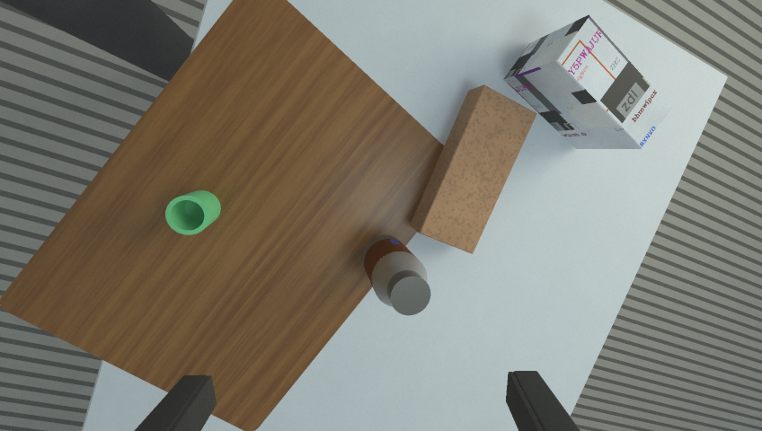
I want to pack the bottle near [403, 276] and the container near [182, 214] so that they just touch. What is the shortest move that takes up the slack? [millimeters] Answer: 131
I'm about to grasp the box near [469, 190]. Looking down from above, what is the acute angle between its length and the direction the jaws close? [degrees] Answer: 65
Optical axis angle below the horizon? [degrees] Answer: 74
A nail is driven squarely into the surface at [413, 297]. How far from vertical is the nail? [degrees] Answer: 0
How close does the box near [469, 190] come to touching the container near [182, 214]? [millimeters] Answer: 171
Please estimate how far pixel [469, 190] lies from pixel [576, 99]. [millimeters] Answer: 112
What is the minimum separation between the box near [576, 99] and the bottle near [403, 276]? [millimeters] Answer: 181
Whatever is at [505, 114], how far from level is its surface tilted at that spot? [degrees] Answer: 0
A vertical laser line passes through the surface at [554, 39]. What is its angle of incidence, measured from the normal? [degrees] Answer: 90
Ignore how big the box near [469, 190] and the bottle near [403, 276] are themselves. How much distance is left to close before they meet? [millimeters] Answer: 17
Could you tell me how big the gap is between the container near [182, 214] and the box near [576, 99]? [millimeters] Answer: 282
